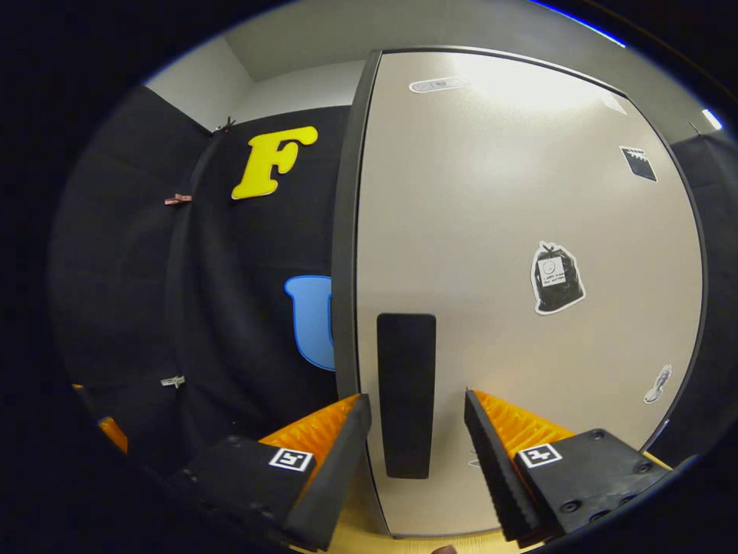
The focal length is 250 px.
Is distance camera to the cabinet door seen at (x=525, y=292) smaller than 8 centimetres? No.
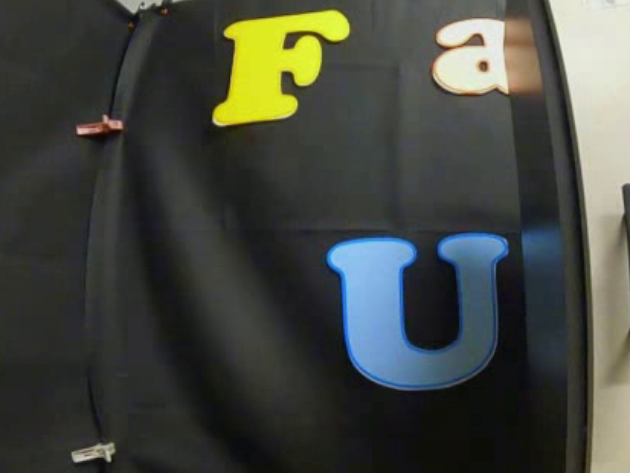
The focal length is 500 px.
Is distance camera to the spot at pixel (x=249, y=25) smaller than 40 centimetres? No.
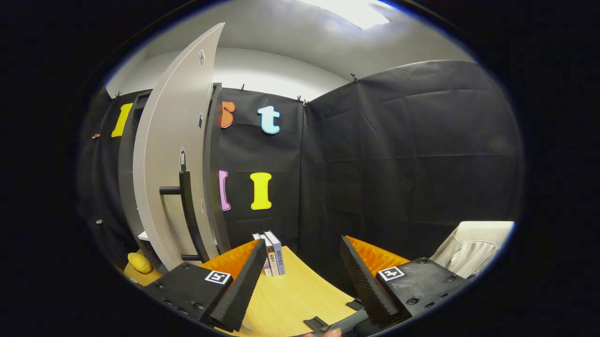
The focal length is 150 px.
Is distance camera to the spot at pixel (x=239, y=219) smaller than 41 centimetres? No.
